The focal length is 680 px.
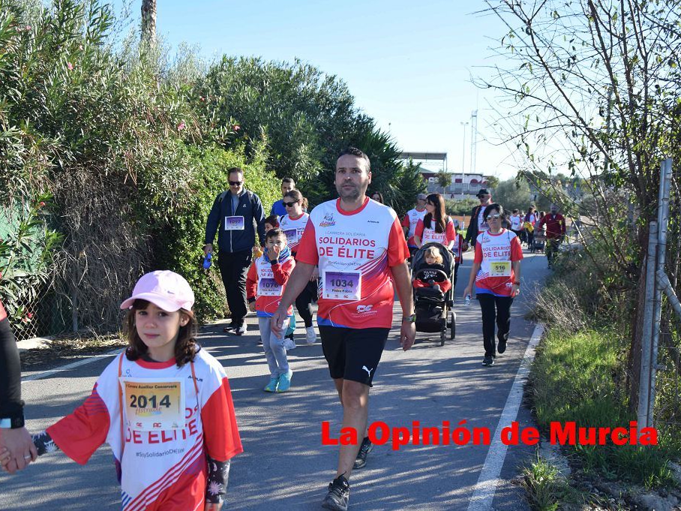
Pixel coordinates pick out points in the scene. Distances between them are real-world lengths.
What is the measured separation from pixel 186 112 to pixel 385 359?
5569mm

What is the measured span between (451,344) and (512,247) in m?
1.91

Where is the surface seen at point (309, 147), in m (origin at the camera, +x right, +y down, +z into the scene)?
(-0.88, -3.07, 19.38)

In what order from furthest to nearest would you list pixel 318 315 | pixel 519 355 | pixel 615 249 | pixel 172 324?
pixel 519 355 > pixel 615 249 > pixel 318 315 > pixel 172 324

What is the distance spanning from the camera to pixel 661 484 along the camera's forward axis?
457 centimetres

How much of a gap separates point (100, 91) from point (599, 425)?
24.4 ft

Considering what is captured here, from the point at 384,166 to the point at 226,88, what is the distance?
635 centimetres

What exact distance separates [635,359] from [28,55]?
7.61m

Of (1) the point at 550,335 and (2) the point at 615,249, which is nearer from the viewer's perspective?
(2) the point at 615,249

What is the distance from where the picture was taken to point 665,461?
4728mm

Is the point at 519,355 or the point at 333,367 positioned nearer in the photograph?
the point at 333,367

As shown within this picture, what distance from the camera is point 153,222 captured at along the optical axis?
10106 mm

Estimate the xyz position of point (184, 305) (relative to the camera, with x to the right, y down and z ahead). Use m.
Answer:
(-0.64, 0.20, 2.81)

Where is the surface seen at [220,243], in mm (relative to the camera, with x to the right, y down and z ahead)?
(-1716, -172, 9781)

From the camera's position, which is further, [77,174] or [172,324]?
[77,174]

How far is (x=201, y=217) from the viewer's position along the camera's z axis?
1068 cm

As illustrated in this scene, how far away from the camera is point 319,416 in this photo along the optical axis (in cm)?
600

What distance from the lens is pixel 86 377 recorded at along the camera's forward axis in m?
7.04

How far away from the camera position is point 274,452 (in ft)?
16.9

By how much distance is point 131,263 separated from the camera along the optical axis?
9.71 meters

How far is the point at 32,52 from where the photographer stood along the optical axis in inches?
332

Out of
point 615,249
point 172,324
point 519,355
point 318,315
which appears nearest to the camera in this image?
point 172,324

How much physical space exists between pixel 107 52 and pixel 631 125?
7.60 meters
